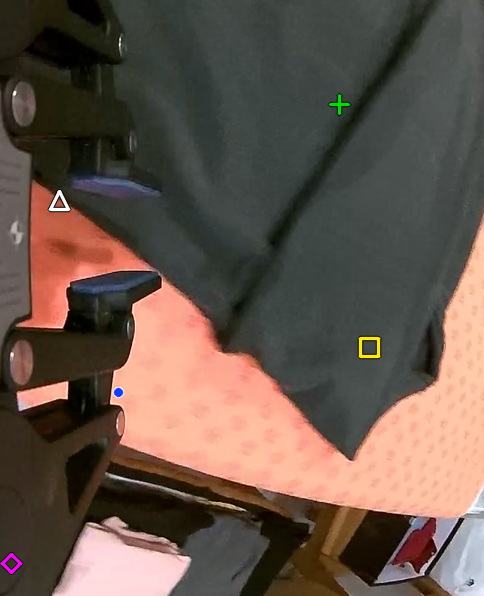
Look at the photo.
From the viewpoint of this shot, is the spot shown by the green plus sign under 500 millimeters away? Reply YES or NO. YES
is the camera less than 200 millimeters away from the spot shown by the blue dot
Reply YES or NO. NO
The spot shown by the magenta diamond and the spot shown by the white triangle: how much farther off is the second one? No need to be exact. 155 millimeters
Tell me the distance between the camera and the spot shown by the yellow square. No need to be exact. 281 millimeters
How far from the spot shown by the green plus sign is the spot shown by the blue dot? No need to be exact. 224 millimeters
